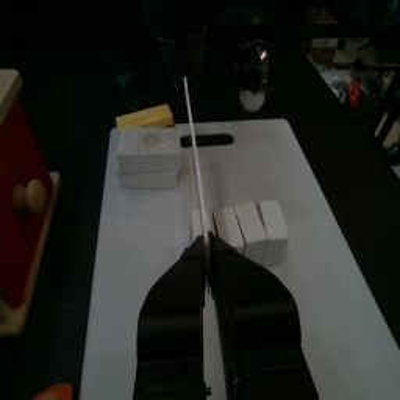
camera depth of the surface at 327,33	46.3 centimeters
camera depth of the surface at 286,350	7.1 centimeters
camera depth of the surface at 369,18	46.0 centimeters
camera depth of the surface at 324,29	46.2 centimeters
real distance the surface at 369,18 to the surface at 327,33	8.1 centimeters
